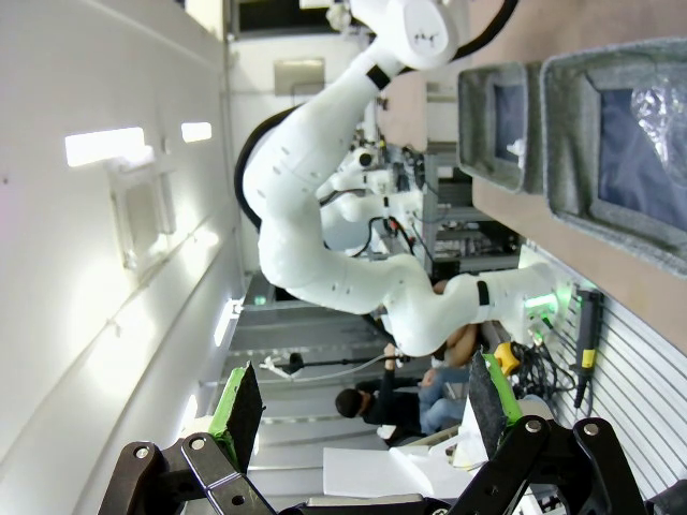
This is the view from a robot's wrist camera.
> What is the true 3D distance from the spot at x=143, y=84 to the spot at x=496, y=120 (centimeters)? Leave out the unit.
301
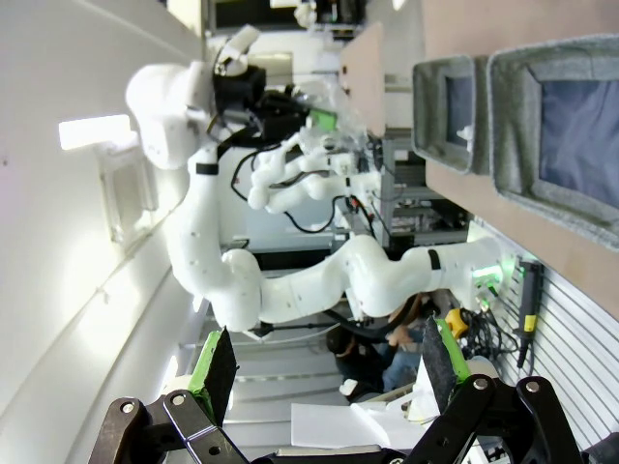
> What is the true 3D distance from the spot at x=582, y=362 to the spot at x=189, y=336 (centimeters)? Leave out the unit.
379
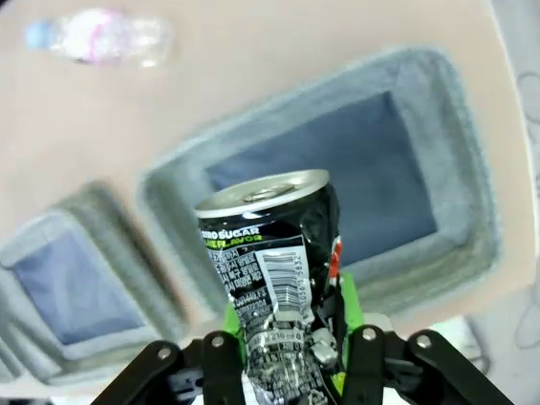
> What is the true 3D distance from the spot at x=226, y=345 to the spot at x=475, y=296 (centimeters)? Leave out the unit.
39
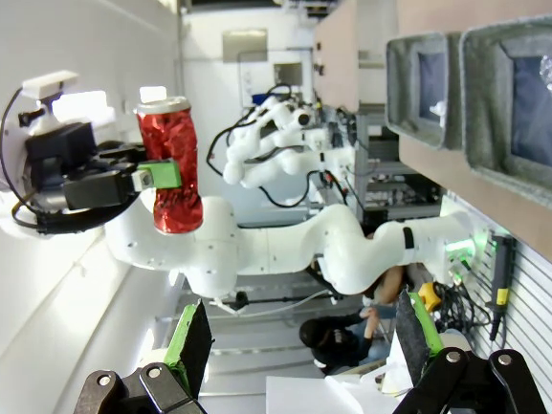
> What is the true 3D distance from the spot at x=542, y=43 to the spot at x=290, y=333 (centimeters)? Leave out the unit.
451
